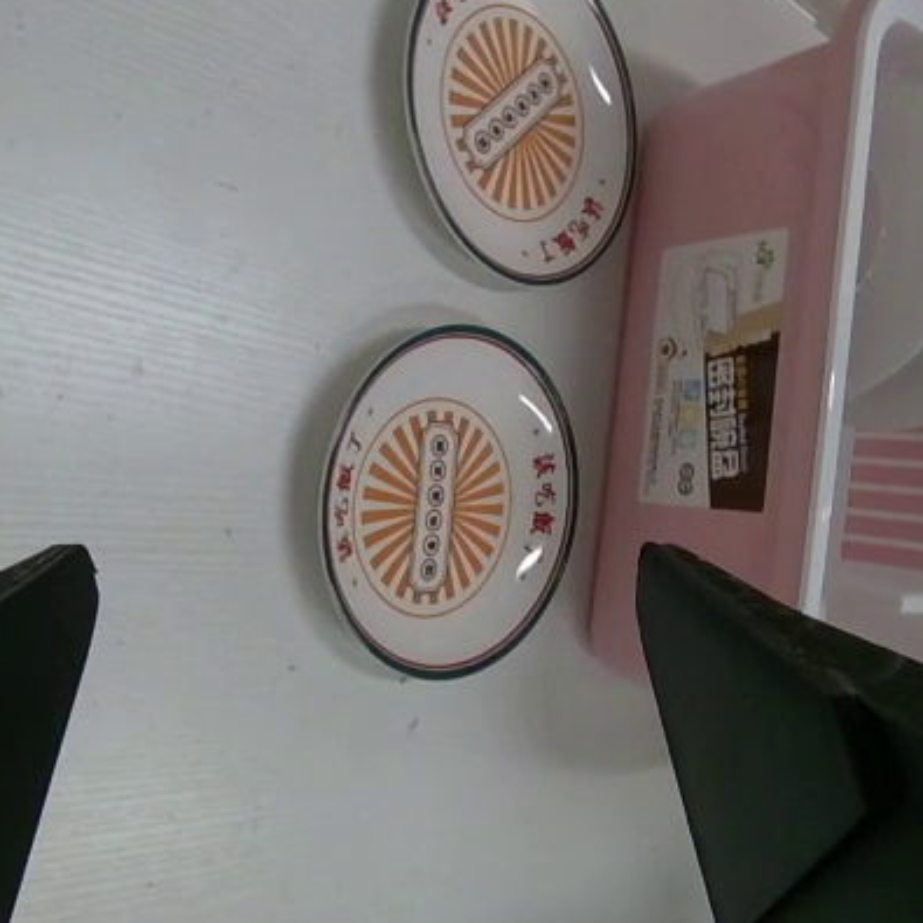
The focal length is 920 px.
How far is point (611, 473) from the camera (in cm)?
55.2
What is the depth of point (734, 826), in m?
0.109
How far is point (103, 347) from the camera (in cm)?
35.3
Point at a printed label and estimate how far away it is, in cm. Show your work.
Location: (718, 316)
Edges: (704, 505), (724, 242)
Size in the image = √((724 − 704)² + (505 − 242)²) = 264 px
True size ≈ 14.5 cm
Distance from the camera = focal length × true size / size in the image = 920 × 14.5 / 264 = 50.5 cm
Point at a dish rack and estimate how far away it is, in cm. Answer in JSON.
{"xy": [879, 531], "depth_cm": 68.4}
